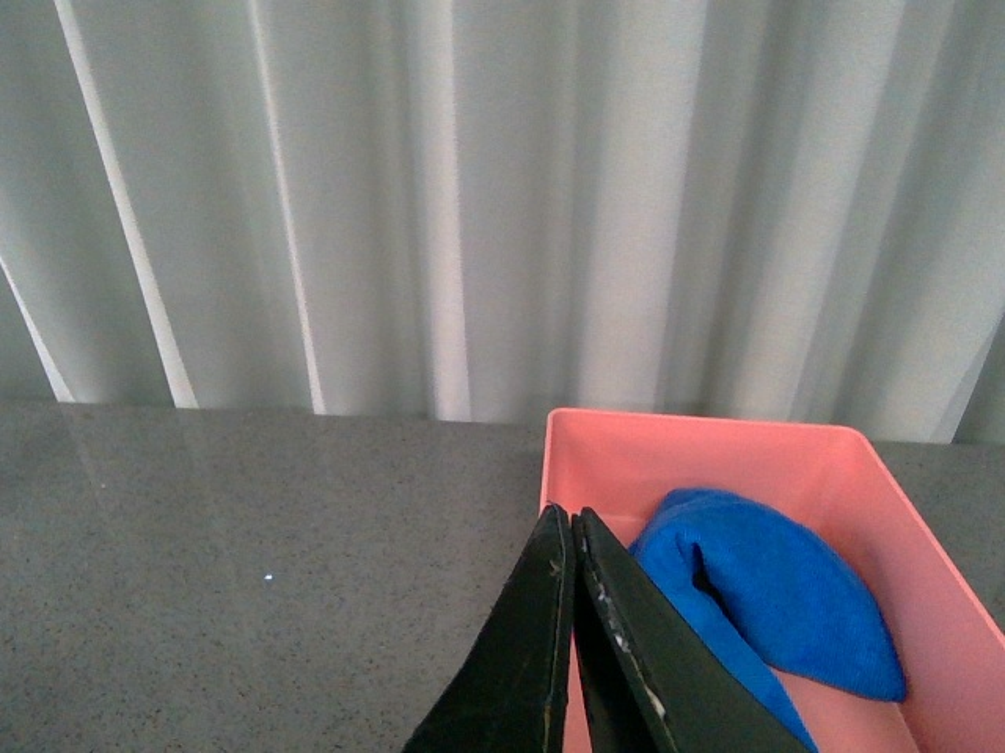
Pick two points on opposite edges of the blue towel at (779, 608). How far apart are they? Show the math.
Actual size ≈ 18.0 cm
Opposite edges: (680, 490), (851, 692)
Apparent size = √((851 − 680)² + (692 − 490)²) = 265 px
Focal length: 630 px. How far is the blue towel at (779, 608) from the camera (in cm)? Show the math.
Depth = focal length × actual size ÷ apparent size = 630 × 18.0 ÷ 265 = 42.8 cm
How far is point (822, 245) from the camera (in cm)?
56.1
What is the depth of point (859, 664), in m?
0.386
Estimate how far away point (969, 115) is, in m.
0.514
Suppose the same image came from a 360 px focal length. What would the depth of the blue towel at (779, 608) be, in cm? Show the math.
Depth = focal length × actual size ÷ apparent size = 360 × 18.0 ÷ 265 = 24.5 cm
